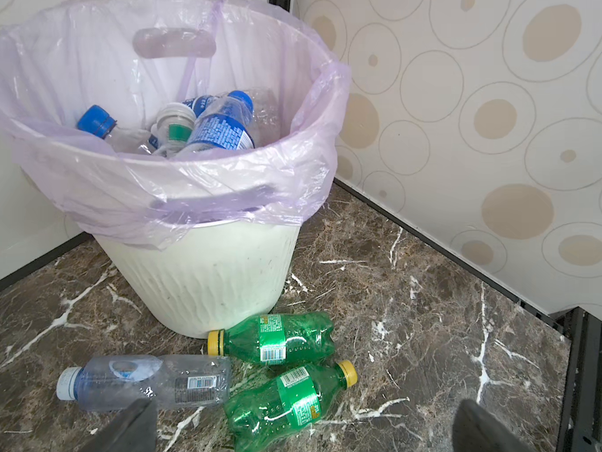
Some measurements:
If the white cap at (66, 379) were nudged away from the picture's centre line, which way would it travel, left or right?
left
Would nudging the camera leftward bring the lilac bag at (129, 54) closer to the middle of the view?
yes
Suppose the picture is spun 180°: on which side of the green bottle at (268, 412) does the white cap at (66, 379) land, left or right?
right
